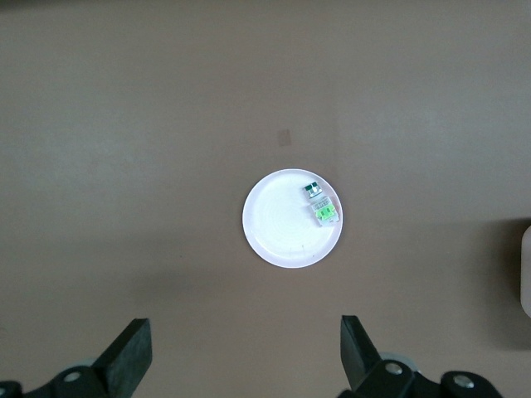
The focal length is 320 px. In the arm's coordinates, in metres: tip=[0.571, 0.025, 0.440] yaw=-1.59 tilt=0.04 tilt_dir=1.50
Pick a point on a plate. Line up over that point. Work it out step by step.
Plate: pixel (283, 230)
Going straight down, the gripper lands at: (272, 215)
Error right in the picture ≈ 0.021 m
Error up in the picture ≈ -0.028 m
Picture right, in the arm's axes = (cos(yaw), sin(yaw)) = (cos(-1.59), sin(-1.59)) = (-0.019, -1.000)
Picture up, in the arm's axes = (-sin(yaw), cos(yaw)) = (1.000, -0.019)
Move = error right * picture right + error up * picture up = 0.021 * (-0.019, -1.000) + (-0.028) * (1.000, -0.019) = (-0.028, -0.020) m
Target = tip + move = (0.571, 0.025) + (-0.028, -0.020) = (0.543, 0.005) m
Length of the move = sqrt((-0.028)^2 + (-0.020)^2) = 0.034 m
Lined up to begin with (within 0.02 m)? 0.034 >= 0.02, so no
